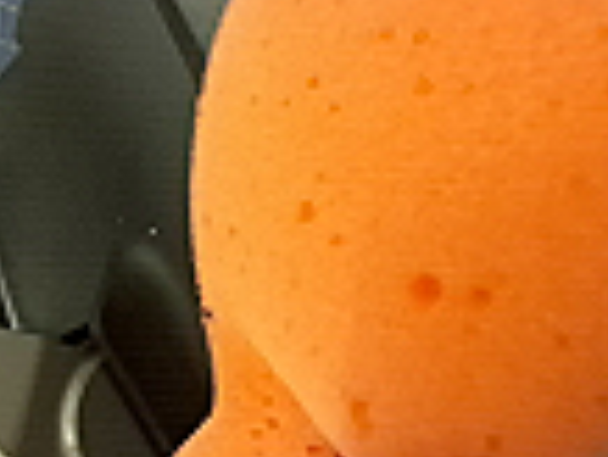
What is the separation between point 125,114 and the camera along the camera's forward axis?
317mm

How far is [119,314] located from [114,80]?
15.3 cm

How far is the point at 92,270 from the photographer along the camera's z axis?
0.407 metres

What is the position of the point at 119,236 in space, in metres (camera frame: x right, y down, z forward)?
(-0.128, 0.006, 0.339)

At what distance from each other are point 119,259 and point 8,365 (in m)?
0.090

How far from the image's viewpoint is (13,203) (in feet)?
1.463

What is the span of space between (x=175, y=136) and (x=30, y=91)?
201mm

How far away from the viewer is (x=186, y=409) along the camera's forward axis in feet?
1.040

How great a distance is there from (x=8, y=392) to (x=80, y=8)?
0.242m

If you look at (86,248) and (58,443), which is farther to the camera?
(86,248)

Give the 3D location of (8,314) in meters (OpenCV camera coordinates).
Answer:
(-0.280, 0.082, 0.460)

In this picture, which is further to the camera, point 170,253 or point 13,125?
point 13,125

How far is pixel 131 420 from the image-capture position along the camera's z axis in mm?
310

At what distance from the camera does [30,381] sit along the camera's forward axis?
28.6 centimetres

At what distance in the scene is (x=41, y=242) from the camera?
1.421 feet

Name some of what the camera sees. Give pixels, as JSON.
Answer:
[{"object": "orange sponge", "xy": [476, 203]}]

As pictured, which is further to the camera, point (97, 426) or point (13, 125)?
point (13, 125)

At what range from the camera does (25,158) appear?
43.0 centimetres
